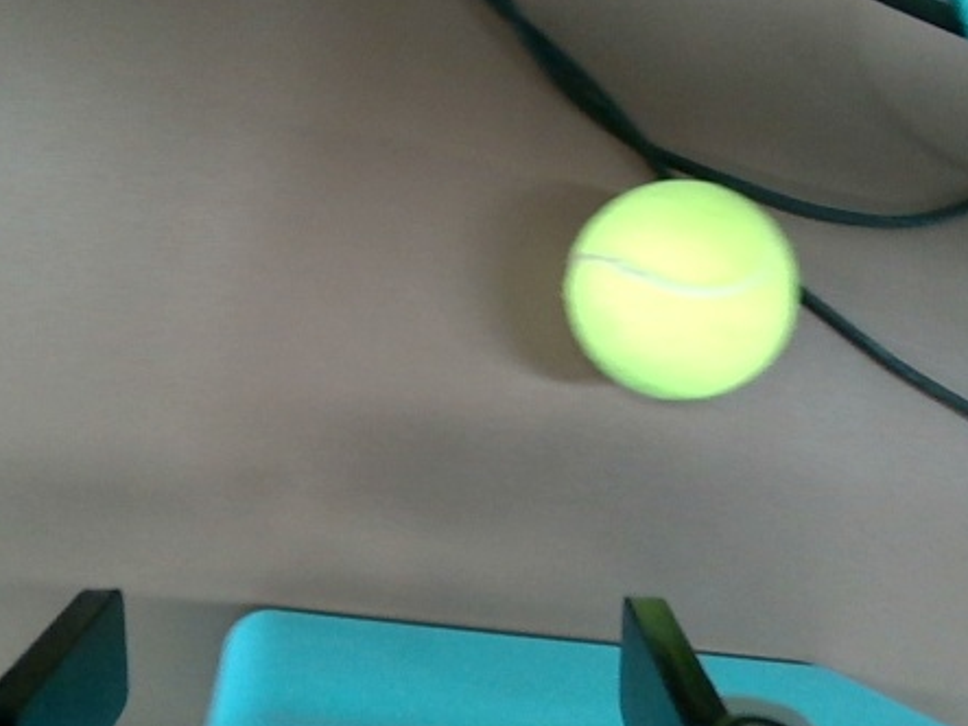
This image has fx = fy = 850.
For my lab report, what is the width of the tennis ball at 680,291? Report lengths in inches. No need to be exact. ~3 inches
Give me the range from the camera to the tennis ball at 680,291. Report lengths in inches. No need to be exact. ~9 inches
